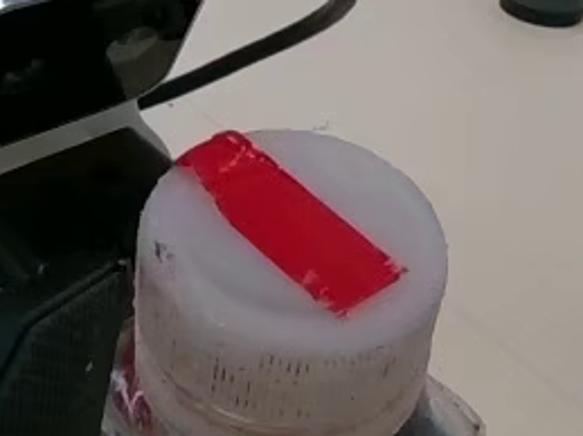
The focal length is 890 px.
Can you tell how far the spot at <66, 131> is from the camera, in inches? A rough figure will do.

7 inches.

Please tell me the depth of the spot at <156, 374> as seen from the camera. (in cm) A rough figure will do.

13 centimeters from the camera.

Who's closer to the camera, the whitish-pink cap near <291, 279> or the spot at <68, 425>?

The spot at <68, 425> is the nearer one.

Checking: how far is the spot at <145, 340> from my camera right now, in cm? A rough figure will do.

It's about 13 centimeters away.

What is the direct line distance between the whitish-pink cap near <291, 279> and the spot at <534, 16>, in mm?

Around 597 millimeters.

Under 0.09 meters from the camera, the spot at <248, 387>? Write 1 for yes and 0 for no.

0

